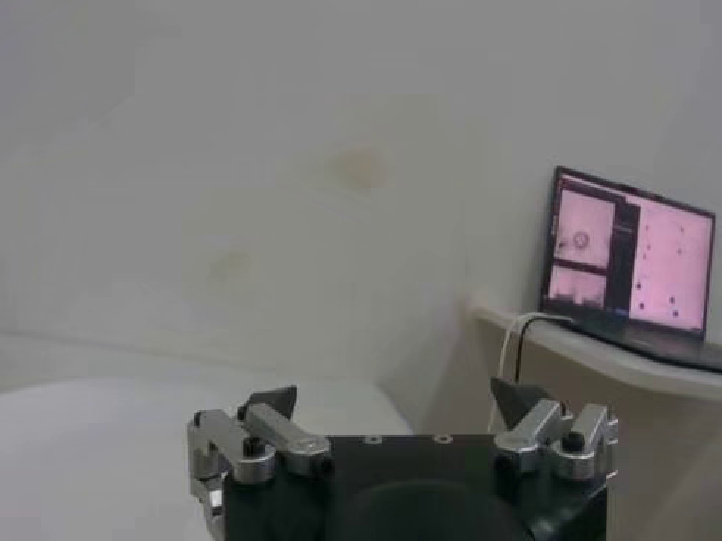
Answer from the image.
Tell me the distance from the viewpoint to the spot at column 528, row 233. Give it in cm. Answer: 83.1 cm
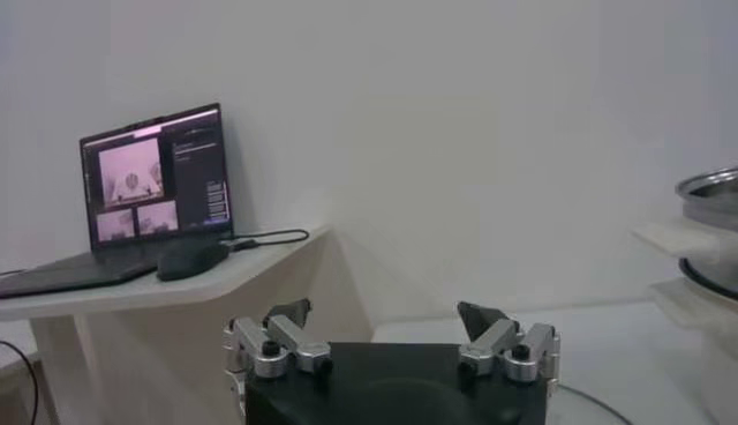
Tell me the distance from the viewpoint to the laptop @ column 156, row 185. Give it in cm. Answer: 76.0 cm
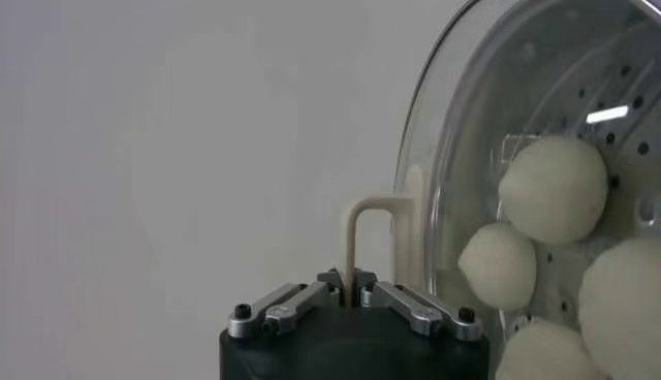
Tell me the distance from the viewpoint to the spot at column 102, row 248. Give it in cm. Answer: 54.0 cm
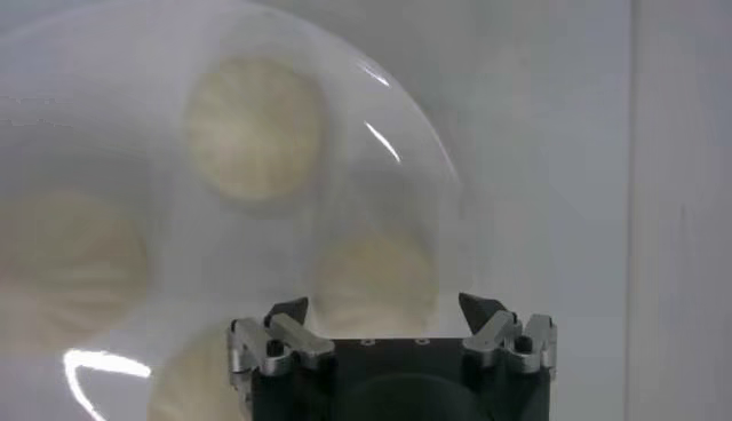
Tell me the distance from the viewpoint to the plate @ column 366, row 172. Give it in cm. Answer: 25.2 cm
